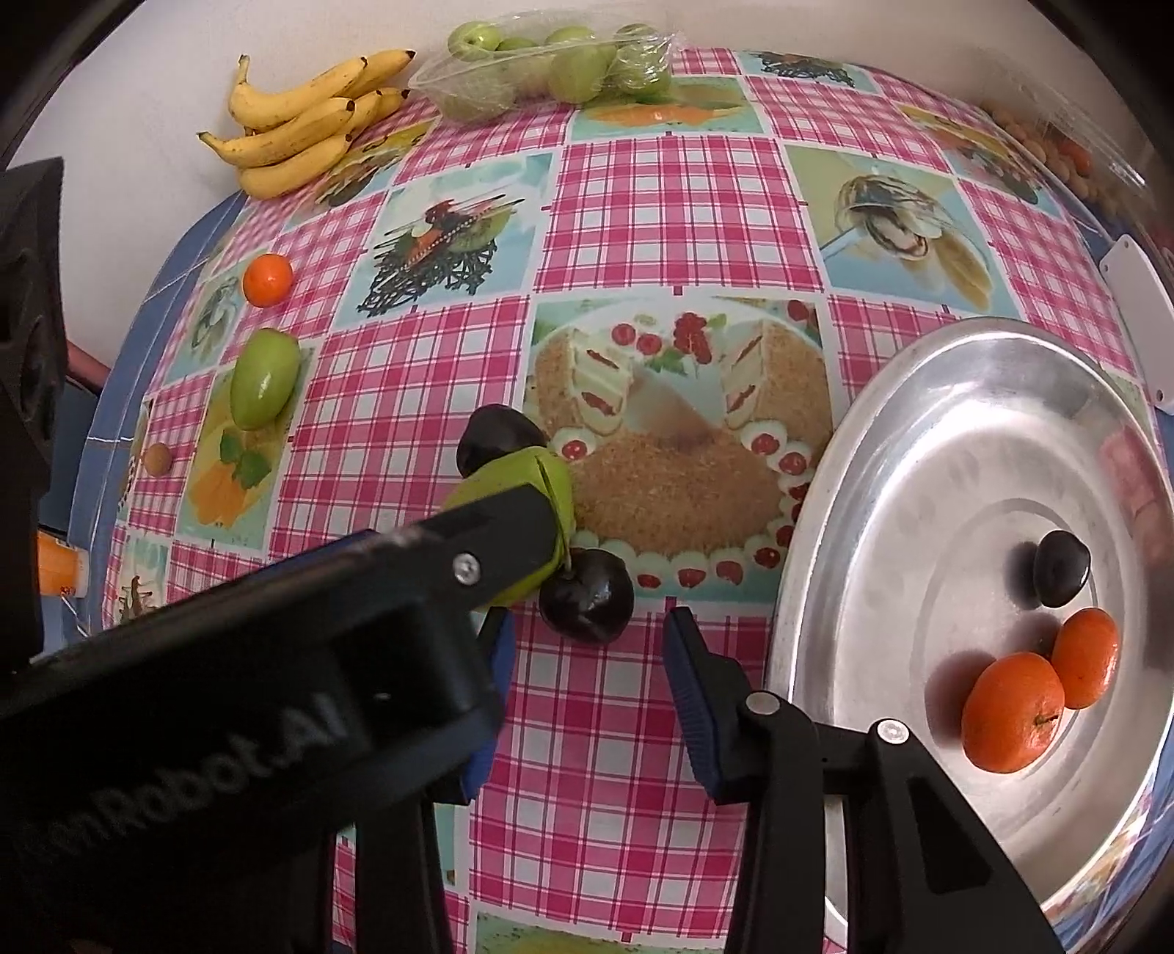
<question>Is a gripper opening of 1.2 cm too small to fit around the dark plum at pixel (587, 596)?
A: Yes
B: No</question>
<answer>A</answer>
<question>Which side of the image would the dark plum at pixel (587, 596) move toward on its way to the tray at pixel (954, 410), the left or the right?
A: left
B: right</question>
<answer>B</answer>
<question>To drag the tray at pixel (954, 410) across to the dark plum at pixel (587, 596), does it go up or down in the image?
A: up
B: down</question>
<answer>B</answer>
